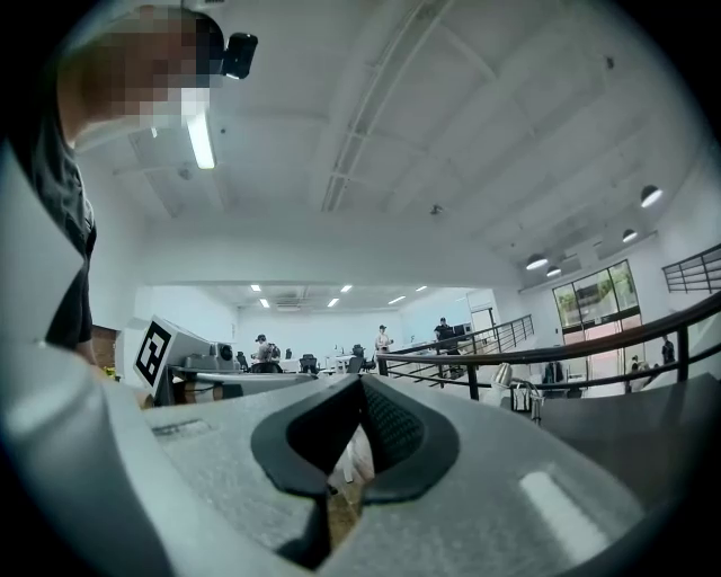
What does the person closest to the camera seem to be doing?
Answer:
They seem to be handling or operating a gripper device, though the exact task isn't clear.
For this image, is the spot at column 471, row 266 less than 3 meters away from the camera? Answer yes or no.
Answer:
No
For this image, determine the depth of the spot at column 276, row 387. [m]
Answer:
The range from the camera to the spot at column 276, row 387 is 0.11 meters.
What's the extra depth of the spot at column 429, row 195 beyond the lamp seen at column 504, row 378 in m?
Answer:
The spot at column 429, row 195 is farther from the camera than the lamp seen at column 504, row 378 by 2.42 meters.
If I'm looking through this camera, how far away is the spot at column 448, row 158 in m?
Answer:
The camera is separated from the spot at column 448, row 158 by 2.02 meters.
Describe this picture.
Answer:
A fisheye view past a gripper shows a large white room with a person close by on the left, several people and desks in the background, and a dark railing on the right.
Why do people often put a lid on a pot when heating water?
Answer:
A lid keeps the heat in, so the water boils faster.
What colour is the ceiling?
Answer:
The ceiling is white, looking slightly grey in this light.
